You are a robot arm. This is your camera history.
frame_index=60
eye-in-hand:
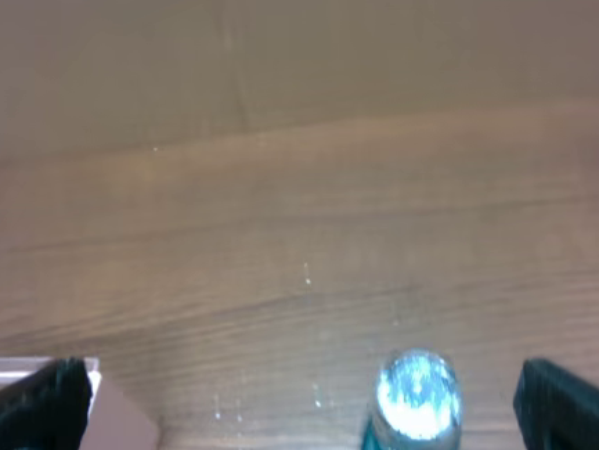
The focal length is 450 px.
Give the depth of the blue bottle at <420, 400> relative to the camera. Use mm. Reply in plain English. 157 mm.
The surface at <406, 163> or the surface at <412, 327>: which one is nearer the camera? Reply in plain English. The surface at <412, 327> is nearer the lens.
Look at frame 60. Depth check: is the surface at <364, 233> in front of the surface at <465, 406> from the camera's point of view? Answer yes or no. no
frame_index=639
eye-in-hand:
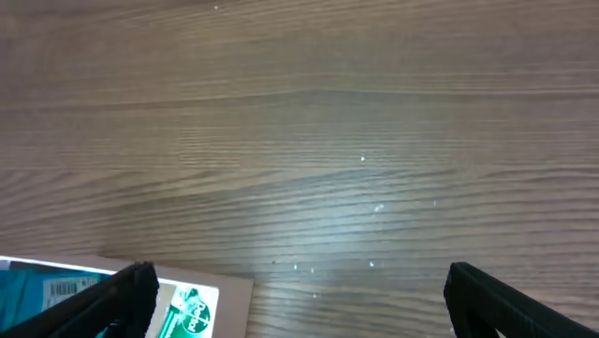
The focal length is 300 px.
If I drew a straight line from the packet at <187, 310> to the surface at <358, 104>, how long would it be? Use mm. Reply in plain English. 279 mm or so.
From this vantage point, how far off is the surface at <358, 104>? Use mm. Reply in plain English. 355 mm or so.
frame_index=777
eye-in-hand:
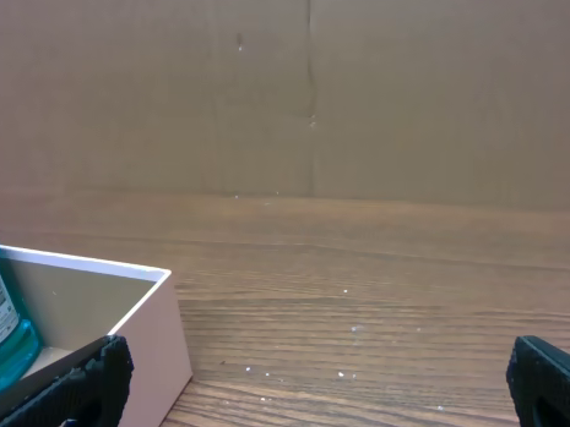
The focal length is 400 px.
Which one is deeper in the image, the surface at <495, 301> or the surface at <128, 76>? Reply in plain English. That's the surface at <128, 76>.
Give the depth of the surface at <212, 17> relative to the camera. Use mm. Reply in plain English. 553 mm, roughly.
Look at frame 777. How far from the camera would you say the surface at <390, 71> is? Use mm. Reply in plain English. I'd say 532 mm.
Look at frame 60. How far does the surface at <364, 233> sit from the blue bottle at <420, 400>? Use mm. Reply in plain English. Somewhere around 283 mm.
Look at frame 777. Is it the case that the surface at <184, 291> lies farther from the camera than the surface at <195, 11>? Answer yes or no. no
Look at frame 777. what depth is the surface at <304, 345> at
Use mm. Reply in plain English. Depth: 351 mm.
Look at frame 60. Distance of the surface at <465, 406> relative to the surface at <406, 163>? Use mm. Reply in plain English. Just about 259 mm.
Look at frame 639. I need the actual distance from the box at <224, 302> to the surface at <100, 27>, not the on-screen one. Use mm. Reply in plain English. The distance is about 442 mm.
